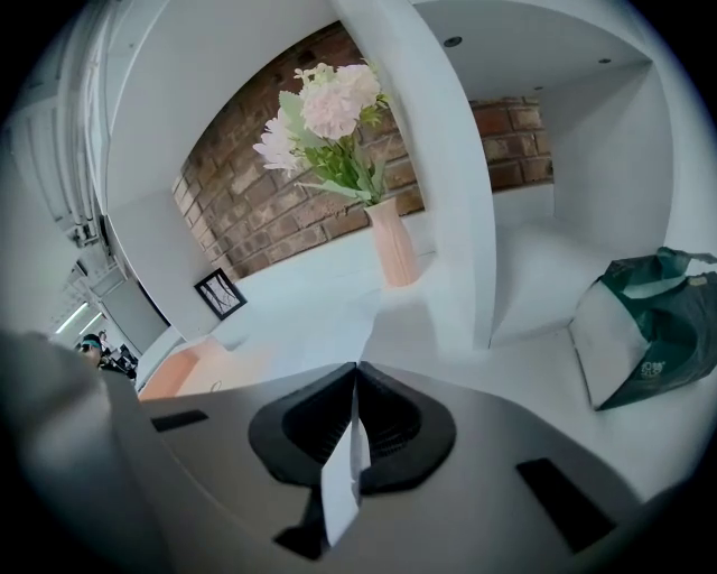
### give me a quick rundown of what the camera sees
A gripper is facing a white shelf unit with brick visible behind it. Flowers in a vase stand near the middle divider, with a small dark-framed picture to the left and a bag to the right. A peach tray-like item sits at the lower left, and part of the room shows beyond it.

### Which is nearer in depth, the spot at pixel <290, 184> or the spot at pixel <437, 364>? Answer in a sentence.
The nearer to the camera, of the spot at pixel <290, 184> and the spot at pixel <437, 364>, is the spot at pixel <437, 364>.

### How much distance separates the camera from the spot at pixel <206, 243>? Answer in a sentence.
From the lens, the spot at pixel <206, 243> is about 54.6cm away.

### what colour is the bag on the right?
Dark green

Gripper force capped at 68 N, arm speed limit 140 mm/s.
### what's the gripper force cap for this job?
68 N

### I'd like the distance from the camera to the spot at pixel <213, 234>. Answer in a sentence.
Judging by eye, the spot at pixel <213, 234> is 51.3cm from the camera.

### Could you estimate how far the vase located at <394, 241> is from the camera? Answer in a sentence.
The vase located at <394, 241> has a depth from the camera of 22.6cm.

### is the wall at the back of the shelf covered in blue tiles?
No, it's brick.

